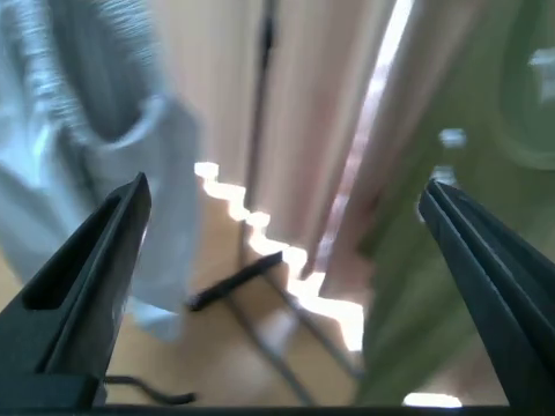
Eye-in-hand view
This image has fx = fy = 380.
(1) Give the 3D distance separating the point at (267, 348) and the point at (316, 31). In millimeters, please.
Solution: Roughly 831 mm in a straight line.
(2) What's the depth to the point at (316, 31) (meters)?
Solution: 0.738 m from the camera.
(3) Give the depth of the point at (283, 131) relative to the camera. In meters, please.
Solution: The depth is 1.021 m.
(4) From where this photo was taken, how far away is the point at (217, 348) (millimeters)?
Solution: 1071 mm, roughly.
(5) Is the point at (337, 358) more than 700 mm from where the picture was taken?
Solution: yes
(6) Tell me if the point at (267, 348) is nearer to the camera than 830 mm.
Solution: no
